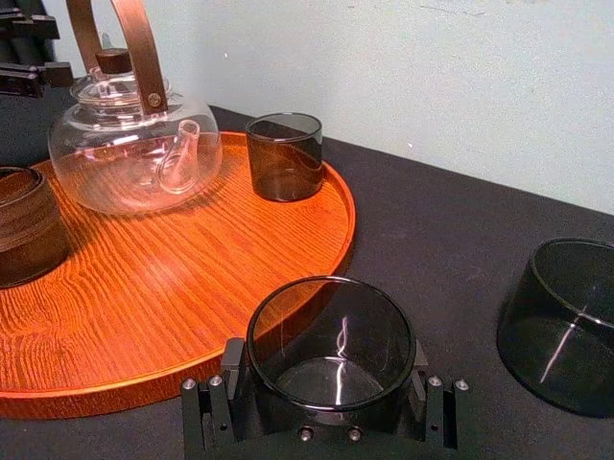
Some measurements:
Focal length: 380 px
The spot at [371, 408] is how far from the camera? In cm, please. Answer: 14.6 cm
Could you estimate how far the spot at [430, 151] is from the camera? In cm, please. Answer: 41.8 cm
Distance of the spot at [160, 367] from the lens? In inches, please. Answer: 7.9 in
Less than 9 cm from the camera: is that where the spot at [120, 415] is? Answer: No
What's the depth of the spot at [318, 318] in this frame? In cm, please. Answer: 19.2 cm
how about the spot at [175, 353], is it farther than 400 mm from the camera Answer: No
